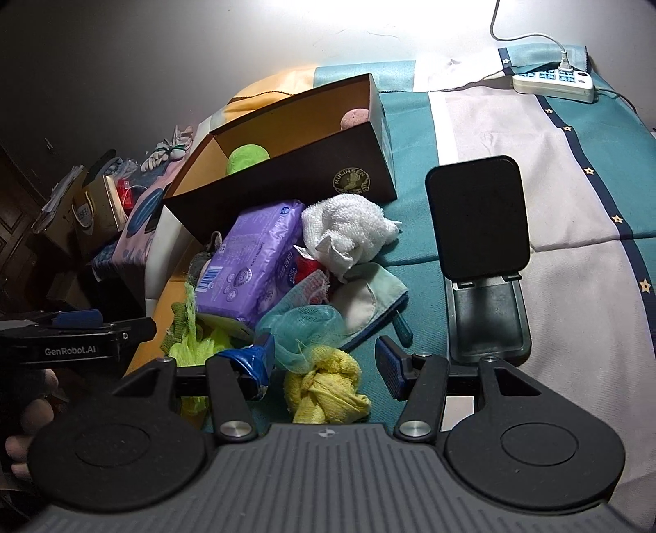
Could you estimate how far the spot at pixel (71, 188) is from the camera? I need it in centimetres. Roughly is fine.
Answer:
91 cm.
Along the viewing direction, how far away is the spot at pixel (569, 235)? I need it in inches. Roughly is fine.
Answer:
9 in.
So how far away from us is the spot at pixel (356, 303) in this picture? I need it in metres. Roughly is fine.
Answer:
0.29 m.
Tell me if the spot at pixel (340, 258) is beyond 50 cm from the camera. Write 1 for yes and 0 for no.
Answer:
0
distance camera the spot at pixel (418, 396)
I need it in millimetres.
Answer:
70 mm.
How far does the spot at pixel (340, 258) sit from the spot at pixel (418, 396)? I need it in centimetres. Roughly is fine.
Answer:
19 cm.
